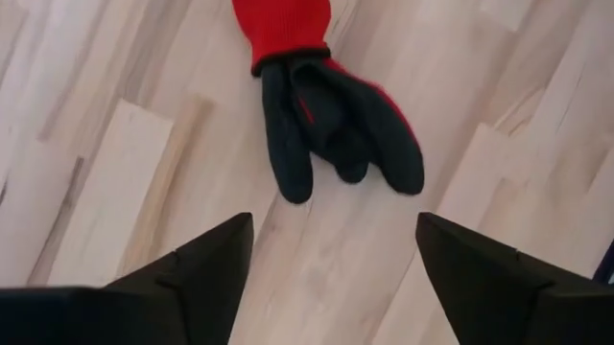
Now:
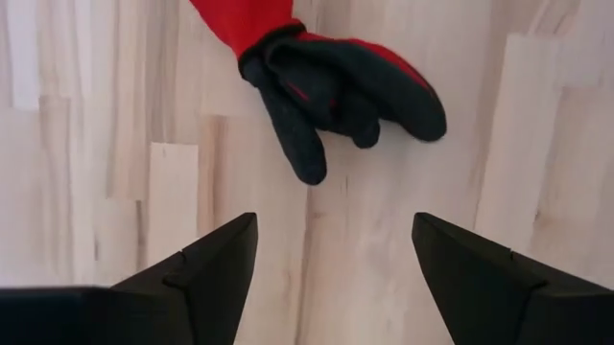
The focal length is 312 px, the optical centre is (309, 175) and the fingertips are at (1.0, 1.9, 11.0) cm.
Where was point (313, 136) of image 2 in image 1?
[306, 157]
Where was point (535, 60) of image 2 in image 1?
[491, 151]
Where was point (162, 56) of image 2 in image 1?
[167, 14]
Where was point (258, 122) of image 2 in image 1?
[246, 121]
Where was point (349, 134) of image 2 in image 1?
[336, 165]
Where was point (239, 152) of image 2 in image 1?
[216, 143]
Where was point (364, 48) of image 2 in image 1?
[380, 97]
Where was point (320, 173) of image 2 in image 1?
[304, 195]
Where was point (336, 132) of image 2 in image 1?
[322, 158]
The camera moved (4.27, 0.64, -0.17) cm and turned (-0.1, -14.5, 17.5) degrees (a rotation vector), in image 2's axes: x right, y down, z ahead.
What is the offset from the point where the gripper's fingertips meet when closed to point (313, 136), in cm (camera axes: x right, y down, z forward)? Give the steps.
In image 1: (306, 157)
Lens distortion: small
Corrected for the turn = (306, 157) rotated by (0.1, 14.5, -17.5) degrees = (380, 145)
Parallax in x = 380 - 313 = 67 px
Pixels from centre = 380 - 309 = 71 px
Depth = (focal length · move right - pixels from centre · move ahead) / parallax = (312 · 4.27 - 71 · (-0.17)) / 67 = (1332.24 - (-12.07)) / 67 = 1344.31 / 67 = 20.1 cm
Right of the camera = (x - centre x) · depth / focal length = (313 - 309) · 20.1 / 312 = 0.3 cm
Down from the camera = (y - centre y) · depth / focal length = (136 - 175) · 20.1 / 312 = -2.5 cm
From the fingertips = (right, down, depth) - fingertips = (0.3, -2.5, 20.1) - (1.0, 1.9, 11.0) = (-0.7, -4.4, 9.1) cm
Is that point where the fingertips would close? no
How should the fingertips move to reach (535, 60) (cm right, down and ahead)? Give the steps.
In image 1: (491, 151)
Lens distortion: small
Corrected for the turn = (491, 151) rotated by (0.1, 14.5, -17.5) degrees = (596, 67)
Parallax in x = 596 - 535 = 61 px
Pixels from centre = 596 - 309 = 287 px
Depth = (focal length · move right - pixels from centre · move ahead) / parallax = (312 · 4.27 - 287 · (-0.17)) / 61 = (1332.24 - (-48.79)) / 61 = 1381.03 / 61 = 22.6 cm
Right of the camera ≈ 16.7 cm
Down from the camera ≈ -8.4 cm
From the fingertips = (right, down, depth) - fingertips = (16.7, -8.4, 22.6) - (1.0, 1.9, 11.0) = (15.7, -10.3, 11.6) cm
Is that point where the fingertips would close? no
